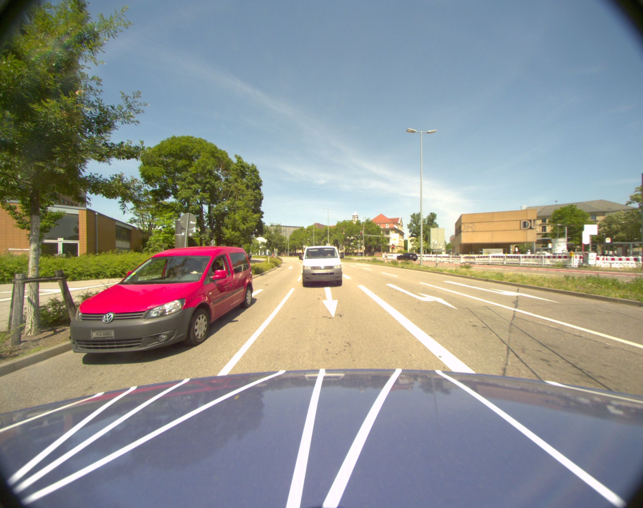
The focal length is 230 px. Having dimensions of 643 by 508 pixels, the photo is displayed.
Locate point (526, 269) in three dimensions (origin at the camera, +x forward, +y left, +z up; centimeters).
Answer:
(2015, -1813, -114)

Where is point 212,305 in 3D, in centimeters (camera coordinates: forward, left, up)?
(447, 219, -97)

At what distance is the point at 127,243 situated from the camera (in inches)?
1094

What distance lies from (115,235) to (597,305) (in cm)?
3429

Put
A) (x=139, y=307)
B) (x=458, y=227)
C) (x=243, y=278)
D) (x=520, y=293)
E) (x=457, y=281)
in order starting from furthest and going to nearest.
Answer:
(x=458, y=227)
(x=457, y=281)
(x=520, y=293)
(x=243, y=278)
(x=139, y=307)

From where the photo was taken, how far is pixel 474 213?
116ft

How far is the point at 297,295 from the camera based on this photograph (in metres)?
9.24

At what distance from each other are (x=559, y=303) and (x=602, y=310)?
84cm

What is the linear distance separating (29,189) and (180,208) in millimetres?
32486

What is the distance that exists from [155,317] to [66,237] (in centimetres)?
2769

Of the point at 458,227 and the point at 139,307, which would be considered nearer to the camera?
the point at 139,307

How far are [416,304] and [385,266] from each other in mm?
18410

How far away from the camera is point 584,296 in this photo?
698cm

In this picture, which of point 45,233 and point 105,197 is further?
point 45,233

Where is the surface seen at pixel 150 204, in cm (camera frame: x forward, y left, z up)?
(624, 475, 143)

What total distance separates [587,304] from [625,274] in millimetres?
15009

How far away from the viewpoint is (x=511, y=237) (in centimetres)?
3340

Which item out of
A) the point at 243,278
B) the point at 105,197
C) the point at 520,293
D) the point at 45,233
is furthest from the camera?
the point at 45,233

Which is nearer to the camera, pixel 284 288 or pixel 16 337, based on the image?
pixel 16 337

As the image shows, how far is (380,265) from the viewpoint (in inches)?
1058

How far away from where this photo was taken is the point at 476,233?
3535 centimetres

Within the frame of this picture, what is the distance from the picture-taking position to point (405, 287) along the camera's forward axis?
1072 cm

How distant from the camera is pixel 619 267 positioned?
19.5 metres
